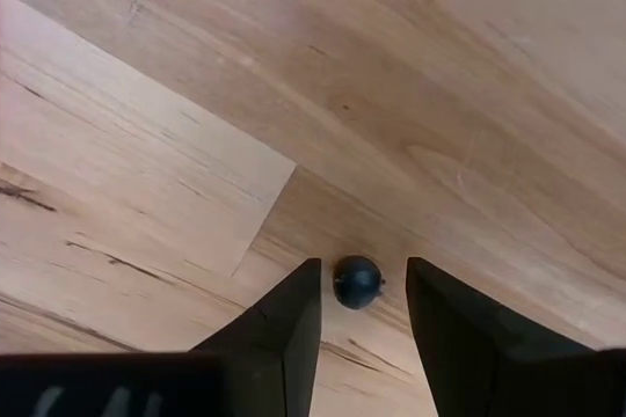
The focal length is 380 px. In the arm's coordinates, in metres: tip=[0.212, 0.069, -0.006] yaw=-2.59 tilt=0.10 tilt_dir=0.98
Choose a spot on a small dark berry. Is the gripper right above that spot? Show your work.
Small dark berry: pixel (358, 282)
Spot straight below the gripper: (369, 267)
Error right in the picture ≈ -0.003 m
Error up in the picture ≈ -0.004 m
Picture right, in the arm's axes = (cos(yaw), sin(yaw)) = (cos(-2.59), sin(-2.59)) = (-0.852, -0.524)
Picture up, in the arm's axes = (-sin(yaw), cos(yaw)) = (0.524, -0.852)
Move = error right × picture right + error up × picture up = -0.003 × (-0.852, -0.524) + (-0.004) × (0.524, -0.852) = (0.000, 0.005) m
Goal = tip + move = (0.212, 0.069) + (0.000, 0.005) = (0.212, 0.074) m
Distance to move = √(0.000² + 0.005²) = 0.005 m
Lined up (within 0.02 m)? 0.005 < 0.02, so yes
